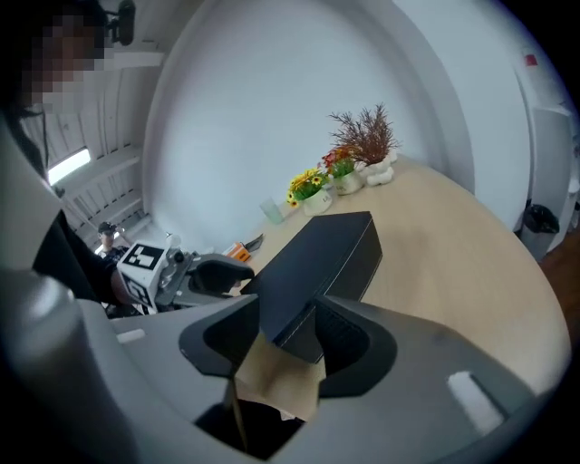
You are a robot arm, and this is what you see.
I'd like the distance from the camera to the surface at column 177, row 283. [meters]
~0.157 m
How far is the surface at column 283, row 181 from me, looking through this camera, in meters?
~0.966 m
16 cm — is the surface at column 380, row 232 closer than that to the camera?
Nope
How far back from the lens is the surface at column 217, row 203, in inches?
~50.8 in
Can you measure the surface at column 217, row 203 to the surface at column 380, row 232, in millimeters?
~1413 mm
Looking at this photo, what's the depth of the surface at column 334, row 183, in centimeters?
~54.8 cm
